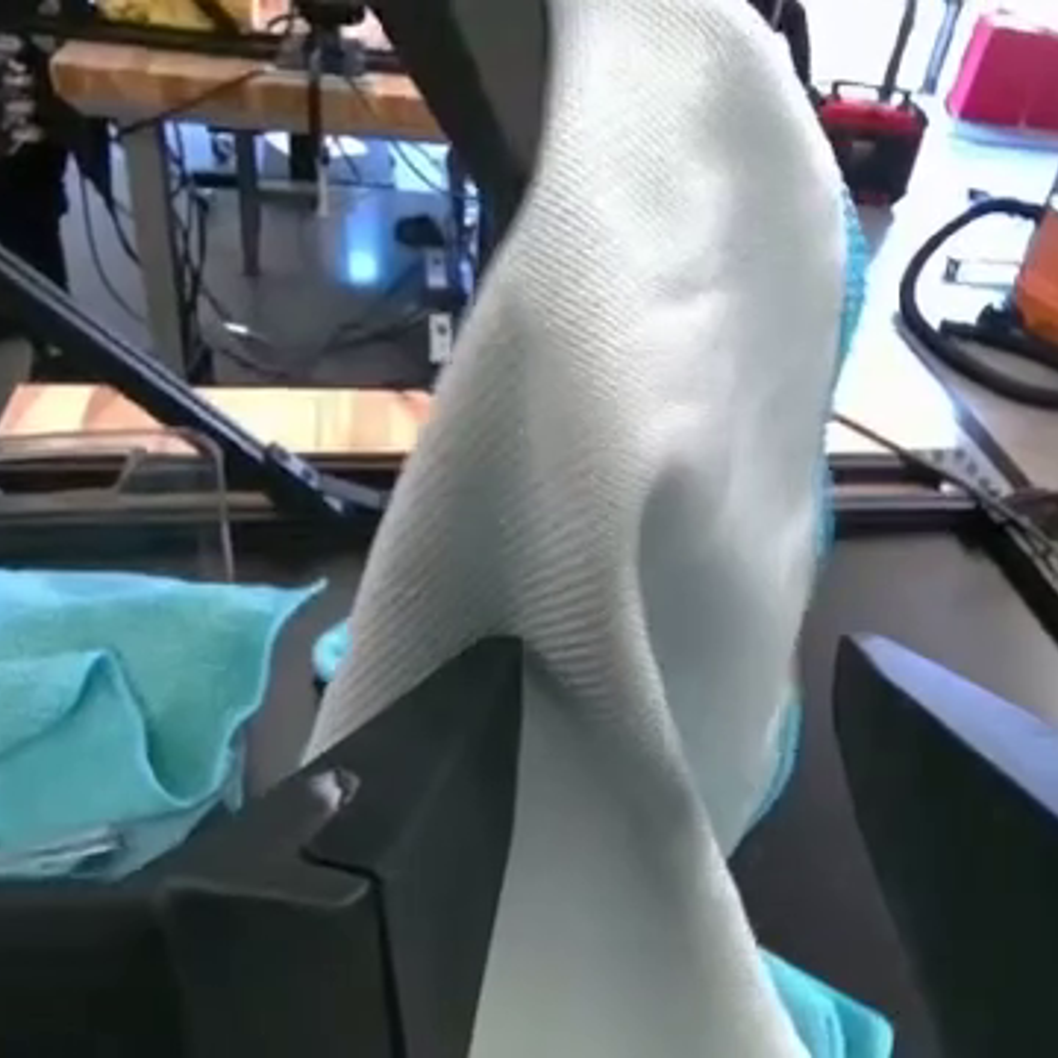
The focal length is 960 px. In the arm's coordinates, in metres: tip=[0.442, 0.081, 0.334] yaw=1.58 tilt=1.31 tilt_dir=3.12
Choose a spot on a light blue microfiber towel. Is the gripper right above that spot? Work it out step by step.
Light blue microfiber towel: at (66, 686)
Spot straight below the gripper: below the picture
Offset right in the picture ≈ -0.213 m
Offset up in the picture ≈ 0.203 m
Picture right, in the arm's axes = (cos(yaw), sin(yaw)) = (cos(1.58), sin(1.58)) = (-0.009, 1.000)
Picture up, in the arm's axes = (-sin(yaw), cos(yaw)) = (-1.000, -0.009)
Move = offset right × picture right + offset up × picture up = -0.213 × (-0.009, 1.000) + 0.203 × (-1.000, -0.009) = (-0.201, -0.215) m
New position = tip + move = (0.442, 0.081) + (-0.201, -0.215) = (0.241, -0.134) m
Distance to move = √((-0.201)² + (-0.215)²) = 0.294 m
Lined up (within 0.02 m)? 0.294 ≥ 0.02, so no
